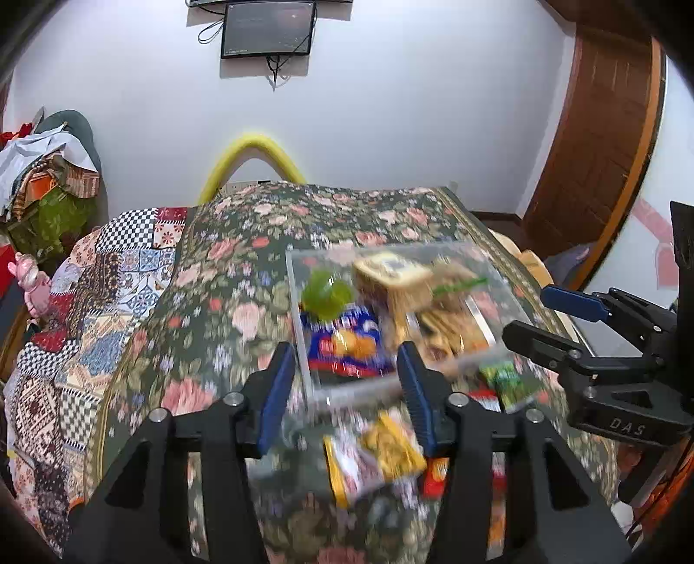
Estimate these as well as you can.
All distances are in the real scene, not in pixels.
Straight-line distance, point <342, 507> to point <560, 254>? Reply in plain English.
Point <560, 254> lies at a distance from point <342, 507> of about 1909 mm.
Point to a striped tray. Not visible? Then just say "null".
null
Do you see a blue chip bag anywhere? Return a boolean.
true
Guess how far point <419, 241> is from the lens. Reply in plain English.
In camera coordinates, point <419, 241> has a depth of 507 mm.
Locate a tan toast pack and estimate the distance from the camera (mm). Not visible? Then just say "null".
<391, 270>, 266 mm
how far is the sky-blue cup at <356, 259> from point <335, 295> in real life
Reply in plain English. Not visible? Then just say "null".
null
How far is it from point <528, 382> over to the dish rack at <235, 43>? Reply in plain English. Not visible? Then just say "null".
null
